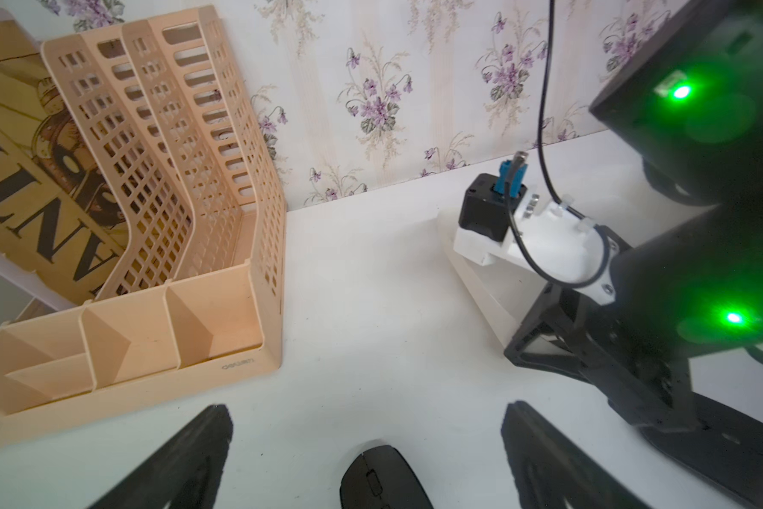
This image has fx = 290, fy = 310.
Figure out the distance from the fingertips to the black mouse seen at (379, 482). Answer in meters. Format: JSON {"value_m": 0.154}
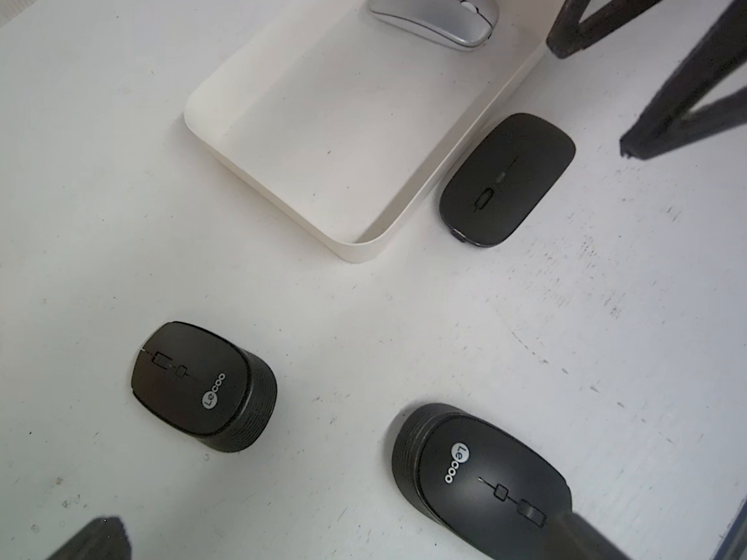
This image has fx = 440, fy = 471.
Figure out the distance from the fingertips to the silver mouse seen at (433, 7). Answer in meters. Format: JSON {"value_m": 0.398}
